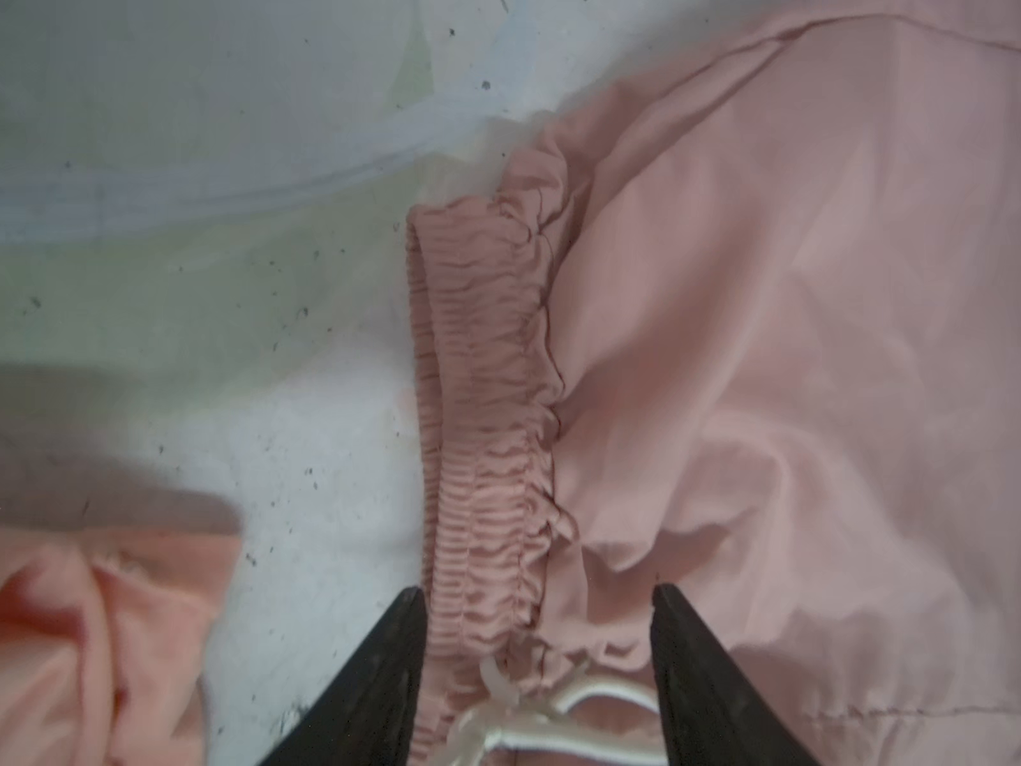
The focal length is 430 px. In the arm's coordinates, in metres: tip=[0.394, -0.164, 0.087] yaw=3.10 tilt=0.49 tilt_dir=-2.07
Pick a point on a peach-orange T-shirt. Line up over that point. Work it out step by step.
Peach-orange T-shirt: pixel (43, 630)
Where the gripper would land: (505, 533)
Gap right in the image ~ -0.118 m
Gap up in the image ~ -0.011 m
Image right, in the arm's axes = (cos(yaw), sin(yaw)) = (cos(3.10), sin(3.10)) = (-0.999, 0.042)
Image up, in the arm's axes = (-sin(yaw), cos(yaw)) = (-0.042, -0.999)
Move = gap right * image right + gap up * image up = -0.118 * (-0.999, 0.042) + (-0.011) * (-0.042, -0.999) = (0.118, 0.006) m
Target = tip + move = (0.394, -0.164) + (0.118, 0.006) = (0.512, -0.158) m
Length of the move = sqrt(0.118**2 + 0.006**2) = 0.118 m
Lined up to begin with (within 0.02 m)? 0.118 >= 0.02, so no
